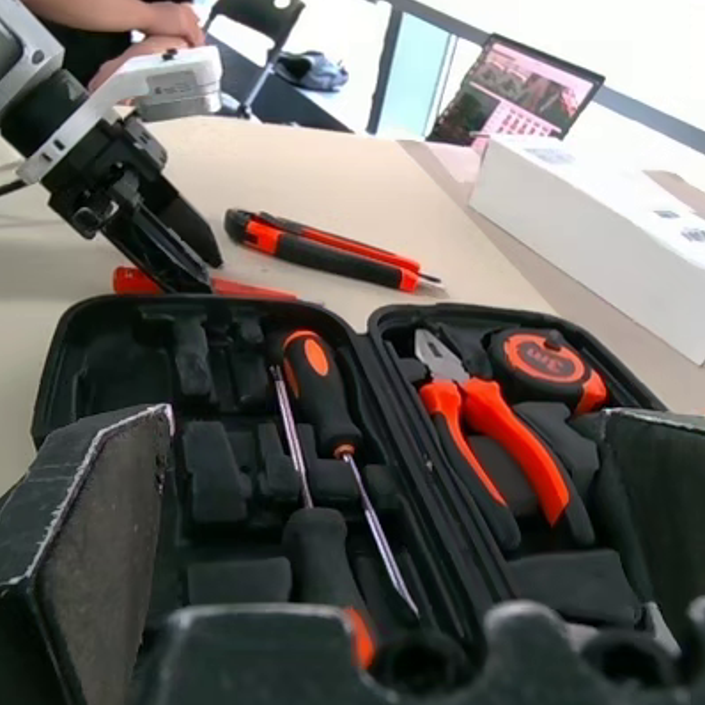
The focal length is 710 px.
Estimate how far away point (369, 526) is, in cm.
26.5
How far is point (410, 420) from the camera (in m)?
0.305
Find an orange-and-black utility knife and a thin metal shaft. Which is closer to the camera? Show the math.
Orange-and-black utility knife: at (289, 241), depth ≈ 46.5 cm
Thin metal shaft: at (369, 509), depth ≈ 27.1 cm
Compare the depths: 27.1 < 46.5
Answer: thin metal shaft
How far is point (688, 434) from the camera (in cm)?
8.0
